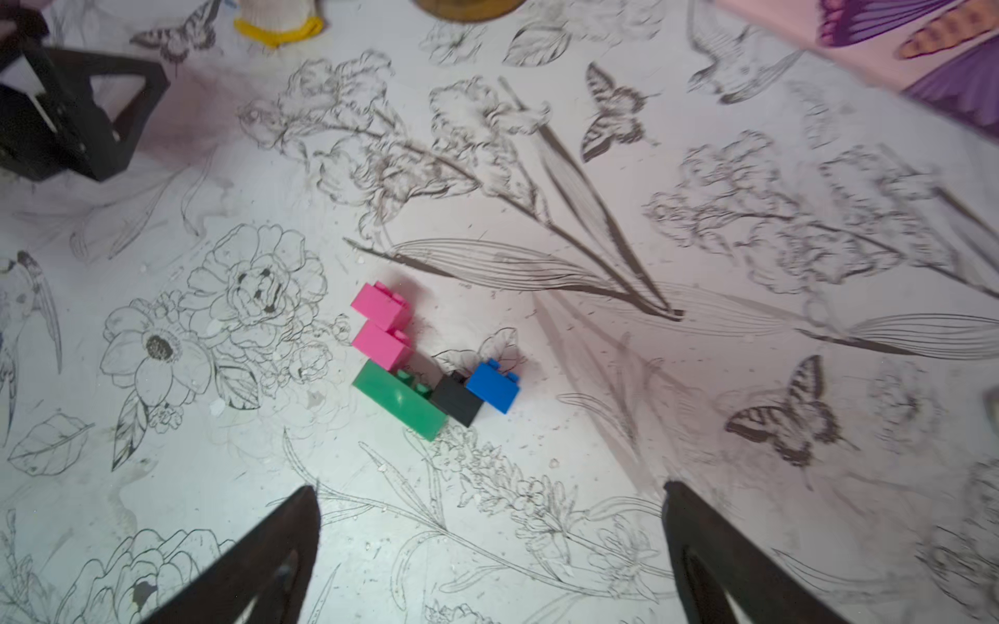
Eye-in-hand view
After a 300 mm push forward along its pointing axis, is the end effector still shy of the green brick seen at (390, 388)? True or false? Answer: False
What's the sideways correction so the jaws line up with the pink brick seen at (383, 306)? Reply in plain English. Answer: Looks like 76 mm to the left.
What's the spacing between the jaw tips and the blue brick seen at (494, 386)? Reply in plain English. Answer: The gap is 136 mm.
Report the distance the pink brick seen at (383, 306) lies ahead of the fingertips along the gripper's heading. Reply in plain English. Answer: 151 mm along the approach axis.
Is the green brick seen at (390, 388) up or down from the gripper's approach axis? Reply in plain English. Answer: Shift down.
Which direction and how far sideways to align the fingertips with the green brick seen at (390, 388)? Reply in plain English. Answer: I'd say 68 mm to the left.
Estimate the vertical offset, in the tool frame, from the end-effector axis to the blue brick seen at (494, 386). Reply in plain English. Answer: Go 60 mm down.
